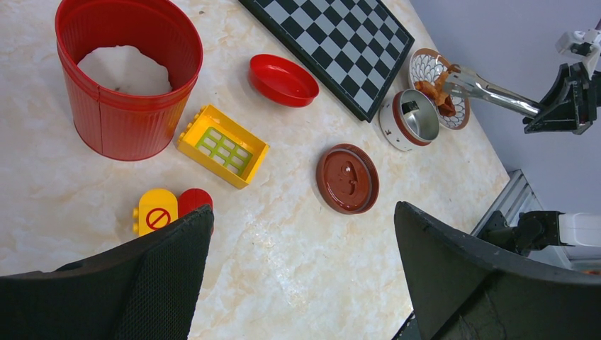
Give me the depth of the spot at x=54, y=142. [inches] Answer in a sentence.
The distance between the camera and the spot at x=54, y=142 comes out to 12.6 inches.
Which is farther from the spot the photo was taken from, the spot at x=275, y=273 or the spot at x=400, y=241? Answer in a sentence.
In this photo, of the spot at x=275, y=273 and the spot at x=400, y=241, the more distant one is the spot at x=275, y=273.
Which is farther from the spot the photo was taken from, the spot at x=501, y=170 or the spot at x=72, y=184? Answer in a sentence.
In this photo, of the spot at x=501, y=170 and the spot at x=72, y=184, the more distant one is the spot at x=501, y=170.
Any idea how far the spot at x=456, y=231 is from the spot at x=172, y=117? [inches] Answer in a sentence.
As the crow flies, the spot at x=456, y=231 to the spot at x=172, y=117 is 10.7 inches.
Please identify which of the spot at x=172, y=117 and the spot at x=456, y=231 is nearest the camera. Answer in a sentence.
Between the spot at x=172, y=117 and the spot at x=456, y=231, the one closer to the camera is the spot at x=456, y=231.
